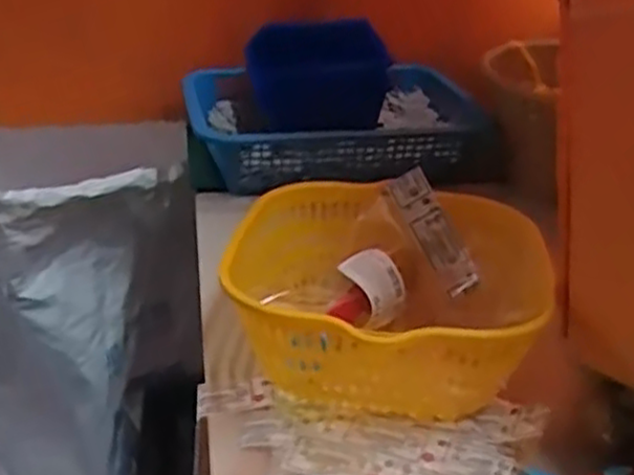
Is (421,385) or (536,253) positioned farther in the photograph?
(536,253)

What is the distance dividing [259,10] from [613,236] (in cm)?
62.5

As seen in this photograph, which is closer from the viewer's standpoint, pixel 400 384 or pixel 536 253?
pixel 400 384

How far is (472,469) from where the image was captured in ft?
1.36

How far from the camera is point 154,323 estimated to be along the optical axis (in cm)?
102.2

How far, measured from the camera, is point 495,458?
41.8cm

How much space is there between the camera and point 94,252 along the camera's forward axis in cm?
88.3

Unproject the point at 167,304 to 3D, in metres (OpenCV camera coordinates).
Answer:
(-0.199, 0.090, 1.029)

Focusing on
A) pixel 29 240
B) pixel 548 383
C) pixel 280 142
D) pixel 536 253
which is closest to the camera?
pixel 548 383

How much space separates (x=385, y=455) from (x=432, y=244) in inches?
7.57

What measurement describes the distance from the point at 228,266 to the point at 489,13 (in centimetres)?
78.2

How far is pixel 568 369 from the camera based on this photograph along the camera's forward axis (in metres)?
0.43

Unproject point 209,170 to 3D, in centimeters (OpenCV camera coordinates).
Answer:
(-11.4, -7.2, 82.2)

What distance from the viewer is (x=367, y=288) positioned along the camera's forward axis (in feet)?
1.59

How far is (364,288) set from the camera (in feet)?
1.59

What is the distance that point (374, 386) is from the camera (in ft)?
1.42

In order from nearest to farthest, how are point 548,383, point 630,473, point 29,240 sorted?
1. point 630,473
2. point 548,383
3. point 29,240

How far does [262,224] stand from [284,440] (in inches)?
5.89

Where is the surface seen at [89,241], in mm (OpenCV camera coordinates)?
(-257, 4, 879)

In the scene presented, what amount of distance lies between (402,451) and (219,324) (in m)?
0.16

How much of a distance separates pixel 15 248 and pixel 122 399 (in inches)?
10.15

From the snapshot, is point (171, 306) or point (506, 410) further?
point (171, 306)

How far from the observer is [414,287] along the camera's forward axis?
53.7cm
